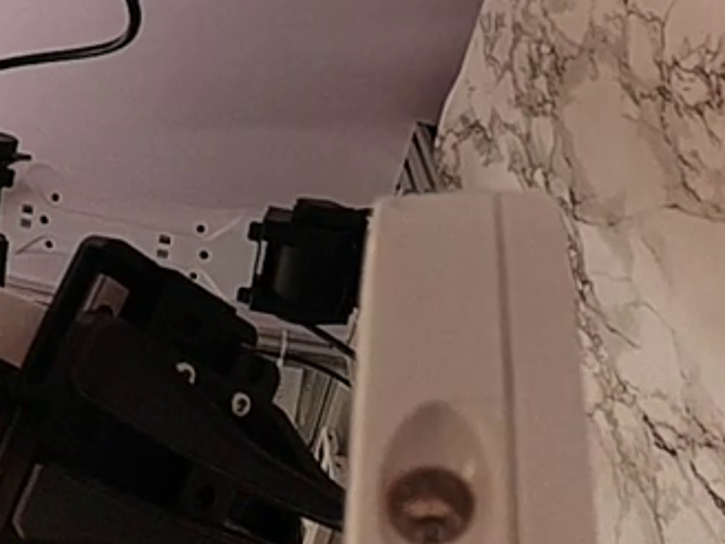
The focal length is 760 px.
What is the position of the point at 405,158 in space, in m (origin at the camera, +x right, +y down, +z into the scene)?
(0.044, -0.116, 0.773)

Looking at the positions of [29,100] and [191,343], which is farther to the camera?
[29,100]

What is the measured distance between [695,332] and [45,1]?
62.5cm

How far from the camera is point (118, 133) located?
73.5 centimetres

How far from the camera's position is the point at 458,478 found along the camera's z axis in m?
0.046

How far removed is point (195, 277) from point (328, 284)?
95 mm

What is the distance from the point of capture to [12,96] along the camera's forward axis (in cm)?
70.0

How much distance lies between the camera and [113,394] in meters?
0.166

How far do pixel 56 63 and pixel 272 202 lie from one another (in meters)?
0.266

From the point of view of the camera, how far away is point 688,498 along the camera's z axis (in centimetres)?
27.2

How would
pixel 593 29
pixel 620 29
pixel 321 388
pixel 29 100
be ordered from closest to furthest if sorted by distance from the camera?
pixel 620 29 → pixel 593 29 → pixel 29 100 → pixel 321 388

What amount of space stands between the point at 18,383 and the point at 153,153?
600 mm

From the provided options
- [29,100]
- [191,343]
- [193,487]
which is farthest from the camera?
[29,100]

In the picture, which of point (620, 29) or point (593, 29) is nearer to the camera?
point (620, 29)

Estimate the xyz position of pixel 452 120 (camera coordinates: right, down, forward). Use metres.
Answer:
(0.077, -0.130, 0.646)

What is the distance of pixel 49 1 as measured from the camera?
645 millimetres

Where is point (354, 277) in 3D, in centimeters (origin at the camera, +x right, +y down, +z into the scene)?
(-0.6, 0.4, 55.2)

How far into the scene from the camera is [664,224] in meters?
0.319

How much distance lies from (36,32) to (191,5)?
0.515 feet

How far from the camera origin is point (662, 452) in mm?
295

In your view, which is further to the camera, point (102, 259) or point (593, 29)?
point (593, 29)

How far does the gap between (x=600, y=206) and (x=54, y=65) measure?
550mm

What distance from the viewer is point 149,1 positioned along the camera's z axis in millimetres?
654
